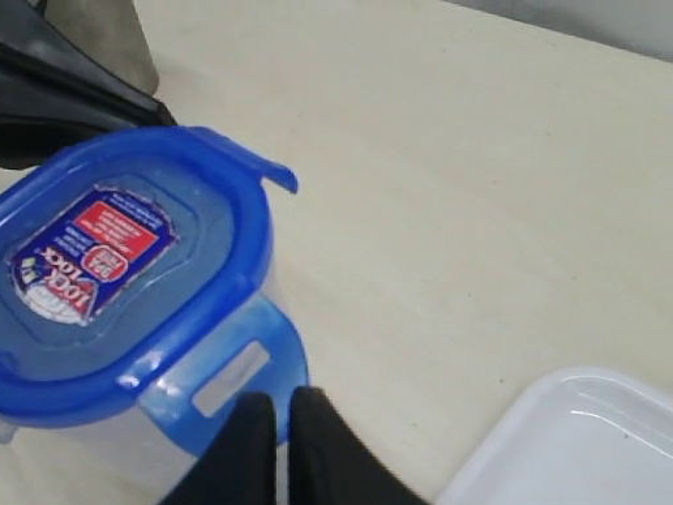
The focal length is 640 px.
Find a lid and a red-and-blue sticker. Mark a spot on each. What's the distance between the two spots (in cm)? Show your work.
Lid: at (71, 292), depth ≈ 15.5 cm
Red-and-blue sticker: at (74, 266), depth ≈ 15.9 cm
Difference in the image plane ≈ 0.6 cm
Depth difference = 15.9 - 15.5 = 0.4 cm
Straight-line distance = √(difference in the image plane² + depth difference²) = √(0.6² + 0.4²) = 0.7 cm
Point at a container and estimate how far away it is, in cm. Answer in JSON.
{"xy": [103, 312], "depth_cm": 14.9}
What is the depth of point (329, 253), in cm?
37.7
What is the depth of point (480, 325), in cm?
32.5
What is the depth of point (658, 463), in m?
0.27
